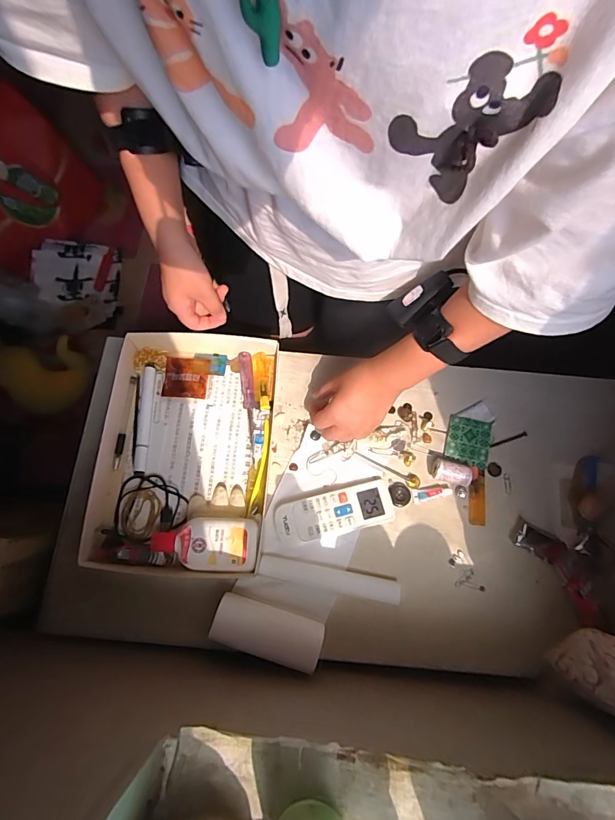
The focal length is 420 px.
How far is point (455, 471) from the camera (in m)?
0.543
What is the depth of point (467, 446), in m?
0.577
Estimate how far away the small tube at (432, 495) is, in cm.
55.8
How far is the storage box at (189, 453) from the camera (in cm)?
55.6
